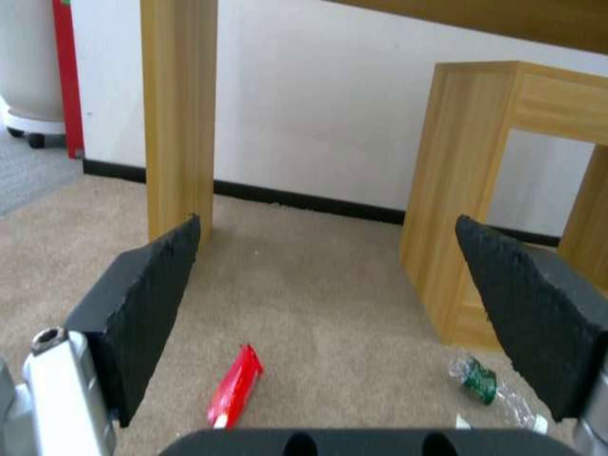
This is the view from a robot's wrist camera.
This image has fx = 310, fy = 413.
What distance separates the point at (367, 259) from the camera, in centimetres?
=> about 100.5 cm
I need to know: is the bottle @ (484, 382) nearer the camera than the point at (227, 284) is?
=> yes
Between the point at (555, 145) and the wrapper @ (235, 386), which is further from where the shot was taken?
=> the point at (555, 145)
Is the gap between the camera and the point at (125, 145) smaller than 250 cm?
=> yes
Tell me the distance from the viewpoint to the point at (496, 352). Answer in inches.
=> about 28.5 in
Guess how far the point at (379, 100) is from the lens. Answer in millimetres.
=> about 1170 mm
